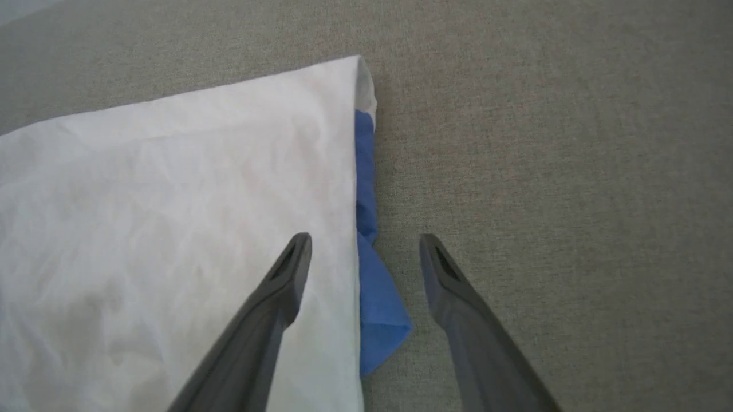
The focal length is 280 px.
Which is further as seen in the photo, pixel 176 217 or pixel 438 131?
pixel 176 217

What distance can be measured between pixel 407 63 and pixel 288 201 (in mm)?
114

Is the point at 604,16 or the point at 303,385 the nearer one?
the point at 303,385

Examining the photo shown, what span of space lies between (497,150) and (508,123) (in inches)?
0.73

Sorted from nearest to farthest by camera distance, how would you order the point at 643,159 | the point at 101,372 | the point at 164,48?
1. the point at 643,159
2. the point at 101,372
3. the point at 164,48

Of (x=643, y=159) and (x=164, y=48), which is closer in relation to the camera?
(x=643, y=159)

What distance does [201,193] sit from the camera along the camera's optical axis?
7.31 inches

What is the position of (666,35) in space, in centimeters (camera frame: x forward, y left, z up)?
(16.8, -19.6, 11.0)

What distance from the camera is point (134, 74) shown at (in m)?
0.212

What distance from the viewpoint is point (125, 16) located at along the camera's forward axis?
0.254 m

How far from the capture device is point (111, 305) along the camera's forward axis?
0.177 meters

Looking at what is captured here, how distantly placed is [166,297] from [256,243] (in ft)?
0.223

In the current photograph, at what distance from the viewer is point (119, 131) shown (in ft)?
0.679

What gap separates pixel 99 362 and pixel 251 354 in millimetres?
187

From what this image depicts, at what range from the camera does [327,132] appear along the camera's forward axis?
16.8 cm

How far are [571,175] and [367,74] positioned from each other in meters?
0.124

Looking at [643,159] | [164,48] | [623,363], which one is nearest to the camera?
[623,363]

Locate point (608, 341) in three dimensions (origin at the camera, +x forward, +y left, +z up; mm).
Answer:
(122, -110, -63)

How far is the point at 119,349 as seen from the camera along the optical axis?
6.72 inches

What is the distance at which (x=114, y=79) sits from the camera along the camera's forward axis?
215 mm

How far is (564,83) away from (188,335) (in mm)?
266

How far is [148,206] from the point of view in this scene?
19.0 centimetres

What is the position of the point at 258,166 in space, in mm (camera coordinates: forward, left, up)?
(181, 69, 24)
